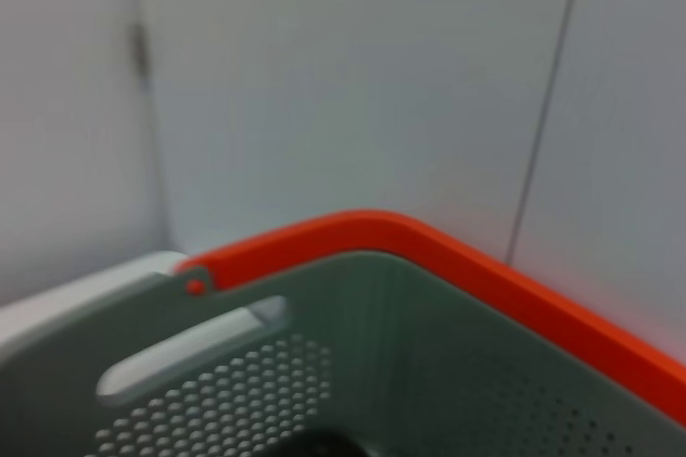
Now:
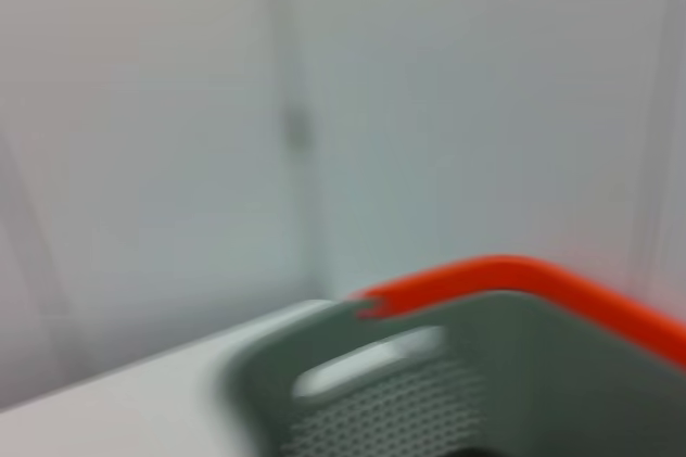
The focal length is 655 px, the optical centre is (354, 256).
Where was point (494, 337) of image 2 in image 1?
[350, 304]
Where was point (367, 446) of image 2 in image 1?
[195, 440]
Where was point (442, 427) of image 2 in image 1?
[285, 408]
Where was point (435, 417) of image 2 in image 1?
[278, 398]
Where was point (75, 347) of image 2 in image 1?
out of view
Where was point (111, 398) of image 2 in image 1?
out of view
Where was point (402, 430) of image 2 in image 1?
[238, 416]
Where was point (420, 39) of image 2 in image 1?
out of view
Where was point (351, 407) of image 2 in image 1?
[168, 399]
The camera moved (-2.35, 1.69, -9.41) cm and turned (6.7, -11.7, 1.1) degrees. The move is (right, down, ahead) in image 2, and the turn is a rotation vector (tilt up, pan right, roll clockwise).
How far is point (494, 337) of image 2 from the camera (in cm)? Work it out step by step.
In image 1: (350, 304)
Lens distortion: small
Without the rotation = (350, 304) rotated by (-6.7, 11.7, -1.1) degrees = (488, 383)
Parallax in y = 383 - 337 = 46 px
Pixels from centre = 383 - 256 = 127 px
Depth = (focal length × move down - pixels from centre × move ahead) / parallax = (655 × 1.69 - 127 × (-9.41)) / 46 = (1106.95 - (-1195.07)) / 46 = 2302.02 / 46 = 50.0 cm
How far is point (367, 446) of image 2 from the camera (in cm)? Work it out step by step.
In image 1: (195, 440)
Lens distortion: small
Without the rotation = (195, 440) rotated by (-6.7, 11.7, -1.1) degrees = (333, 521)
Parallax in y = 521 - 446 = 75 px
Pixels from centre = 521 - 256 = 265 px
Depth = (focal length × move down - pixels from centre × move ahead) / parallax = (655 × 1.69 - 265 × (-9.41)) / 75 = (1106.95 - (-2493.65)) / 75 = 3600.6 / 75 = 48.0 cm
